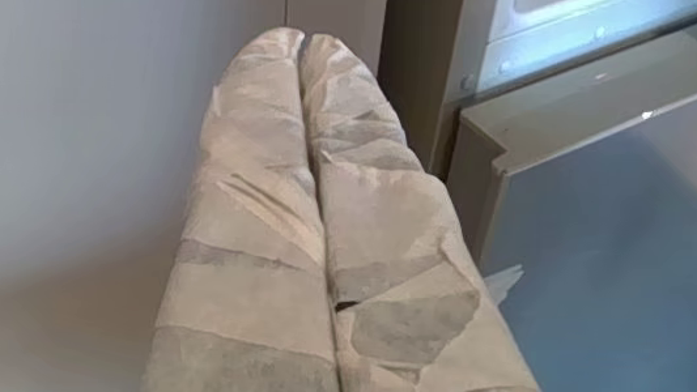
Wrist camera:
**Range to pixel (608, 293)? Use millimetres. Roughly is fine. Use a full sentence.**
Looking through the camera, pixel (608, 293) is about 723 millimetres away.

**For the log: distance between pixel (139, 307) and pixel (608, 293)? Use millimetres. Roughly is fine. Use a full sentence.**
A string stretched from pixel (139, 307) to pixel (608, 293) would measure 382 millimetres.

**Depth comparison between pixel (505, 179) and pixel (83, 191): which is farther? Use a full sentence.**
Of pixel (505, 179) and pixel (83, 191), the one sitting further away is pixel (505, 179).

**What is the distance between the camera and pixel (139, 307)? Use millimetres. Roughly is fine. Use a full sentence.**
By my estimate, pixel (139, 307) is 542 millimetres from the camera.

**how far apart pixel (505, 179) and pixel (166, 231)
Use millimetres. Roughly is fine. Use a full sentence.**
Taking depth into account, pixel (505, 179) and pixel (166, 231) are 202 millimetres apart.

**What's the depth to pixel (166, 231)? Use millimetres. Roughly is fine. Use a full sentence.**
Pixel (166, 231) appears at a camera distance of 510 millimetres.

